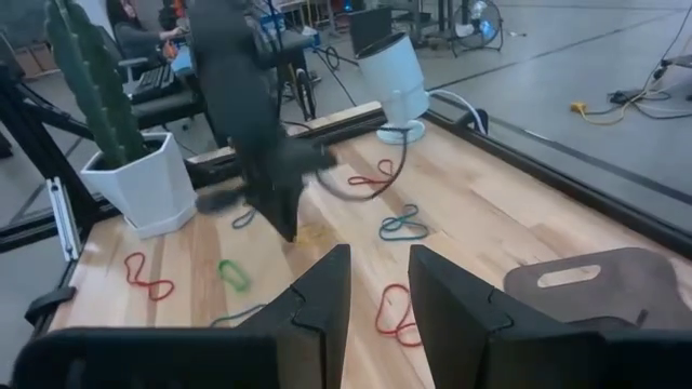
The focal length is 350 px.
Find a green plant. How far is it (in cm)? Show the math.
Position in the image: (88, 65)
Opposite edges: (72, 89), (116, 69)
Apparent size = √((116 - 72)² + (89 - 69)²) = 48 px
True size ≈ 6.6 cm
Distance = focal length × true size / apparent size = 350 × 6.6 / 48 = 48.1 cm
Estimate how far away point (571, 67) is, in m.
3.26
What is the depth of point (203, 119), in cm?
115.0
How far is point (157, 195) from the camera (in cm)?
56.4
